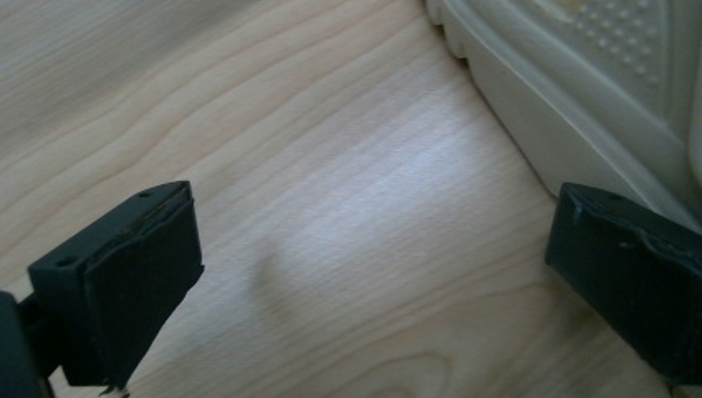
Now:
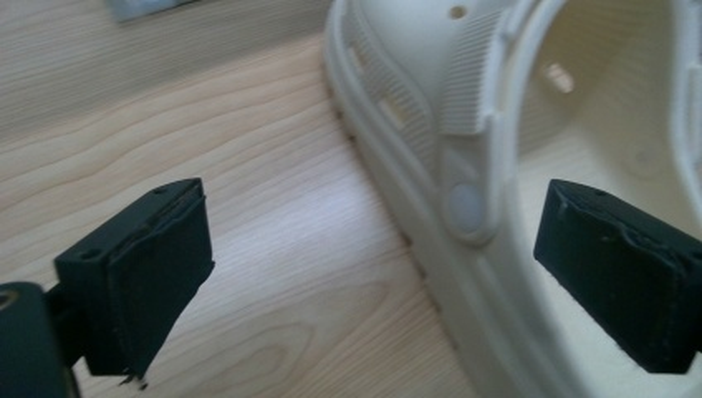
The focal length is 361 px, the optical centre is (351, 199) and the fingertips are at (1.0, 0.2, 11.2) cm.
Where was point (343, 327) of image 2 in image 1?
[497, 356]
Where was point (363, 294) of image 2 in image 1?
[521, 303]
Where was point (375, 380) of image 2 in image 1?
out of view
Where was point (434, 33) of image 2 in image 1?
out of view
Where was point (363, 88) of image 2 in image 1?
out of view
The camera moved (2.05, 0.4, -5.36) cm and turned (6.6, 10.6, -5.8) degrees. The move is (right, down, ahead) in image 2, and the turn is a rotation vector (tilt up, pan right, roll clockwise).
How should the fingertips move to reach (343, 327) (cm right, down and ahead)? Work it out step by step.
In image 1: (497, 356)
Lens distortion: small
Without the rotation = (497, 356) rotated by (-6.6, -10.6, 5.8) degrees = (412, 409)
Parallax in y = 409 - 327 = 82 px
Pixels from centre = 409 - 199 = 210 px
Depth = (focal length * move down - pixels from centre * move ahead) / parallax = (361 * 0.4 - 210 * (-5.36)) / 82 = (144.4 - (-1125.6)) / 82 = 1270 / 82 = 15.5 cm
Right of the camera = (x - centre x) * depth / focal length = (343 - 351) * 15.5 / 361 = -0.3 cm
Down from the camera = (y - centre y) * depth / focal length = (327 - 199) * 15.5 / 361 = 5.5 cm
From the fingertips = (right, down, depth) - fingertips = (-0.3, 5.5, 15.5) - (1.0, 0.2, 11.2) = (-1.3, 5.3, 4.3) cm
Between the fingers? no
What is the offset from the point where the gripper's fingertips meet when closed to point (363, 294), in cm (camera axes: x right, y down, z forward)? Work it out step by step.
In image 1: (521, 303)
Lens distortion: small
Without the rotation = (521, 303) rotated by (-6.6, -10.6, 5.8) degrees = (438, 355)
Parallax in x = 438 - 363 = 75 px
Pixels from centre = 438 - 351 = 87 px
Depth = (focal length * move right - pixels from centre * move ahead) / parallax = (361 * 2.05 - 87 * (-5.36)) / 75 = (740.05 - (-466.32)) / 75 = 1206.37 / 75 = 16.1 cm
Right of the camera = (x - centre x) * depth / focal length = (363 - 351) * 16.1 / 361 = 0.5 cm
Down from the camera = (y - centre y) * depth / focal length = (294 - 199) * 16.1 / 361 = 4.2 cm
From the fingertips = (right, down, depth) - fingertips = (0.5, 4.2, 16.1) - (1.0, 0.2, 11.2) = (-0.5, 4.0, 4.9) cm
Between the fingers? no
